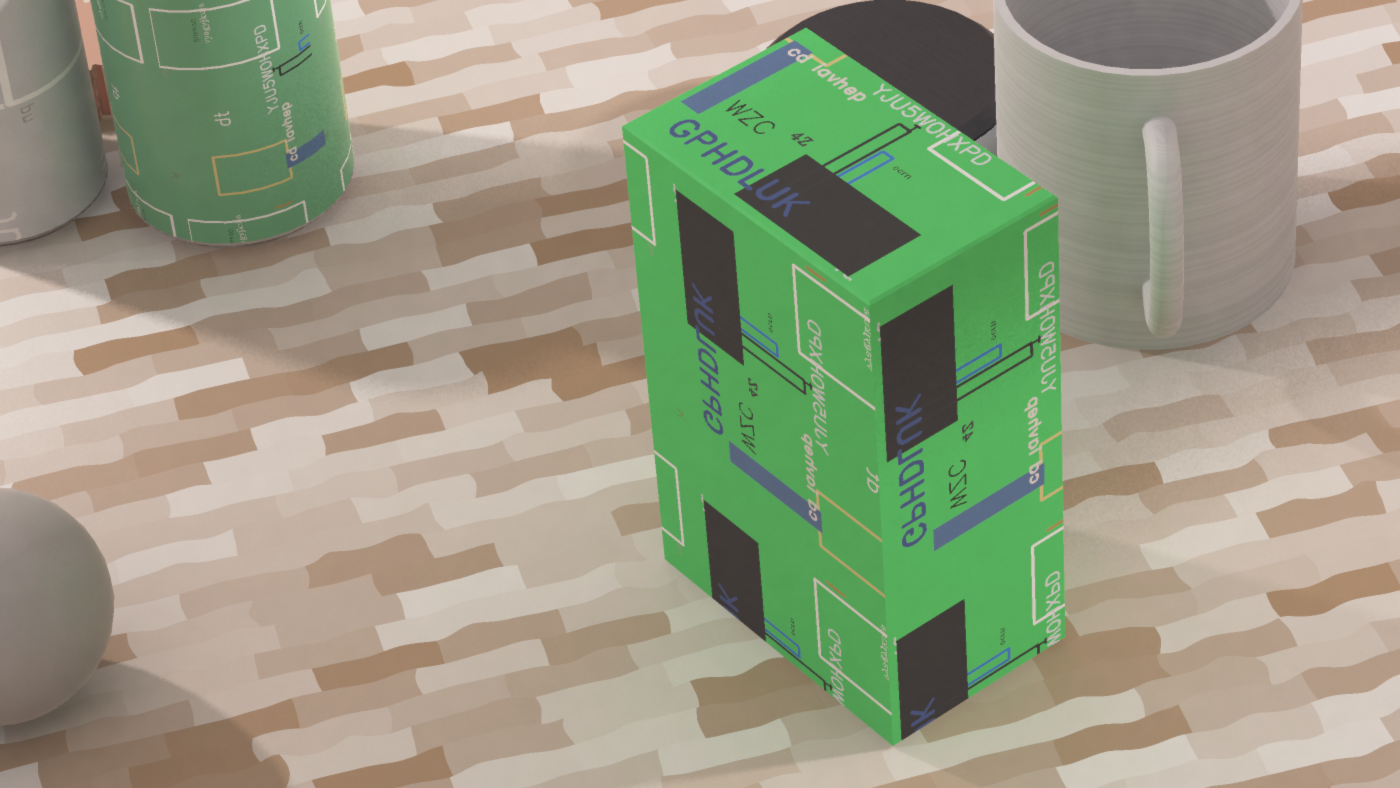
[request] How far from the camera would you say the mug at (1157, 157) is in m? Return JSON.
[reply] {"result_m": 1.25}
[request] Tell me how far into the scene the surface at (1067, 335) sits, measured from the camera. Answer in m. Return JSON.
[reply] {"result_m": 1.33}
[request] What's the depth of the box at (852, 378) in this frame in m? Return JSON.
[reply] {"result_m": 1.12}
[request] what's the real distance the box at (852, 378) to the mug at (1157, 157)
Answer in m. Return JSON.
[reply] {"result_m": 0.17}
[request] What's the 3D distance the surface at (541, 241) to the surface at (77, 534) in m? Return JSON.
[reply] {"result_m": 0.23}
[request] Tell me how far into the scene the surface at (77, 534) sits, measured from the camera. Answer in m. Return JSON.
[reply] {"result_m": 1.21}
